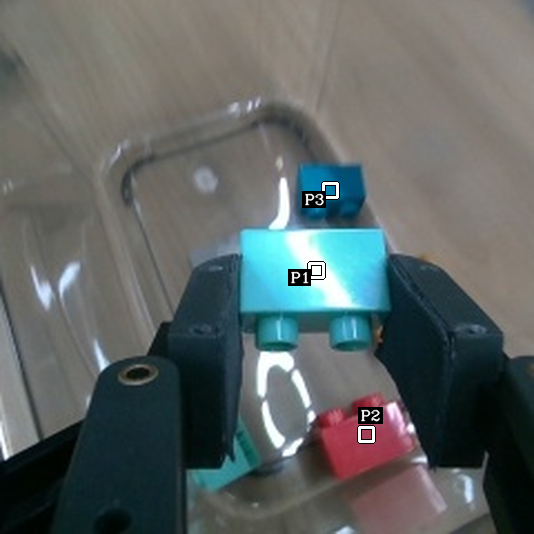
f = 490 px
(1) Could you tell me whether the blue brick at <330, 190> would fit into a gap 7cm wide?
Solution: Yes
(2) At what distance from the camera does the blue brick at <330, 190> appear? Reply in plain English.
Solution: About 23.4cm.
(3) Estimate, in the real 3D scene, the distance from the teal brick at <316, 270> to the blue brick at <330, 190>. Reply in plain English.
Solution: It's about 14.1cm.
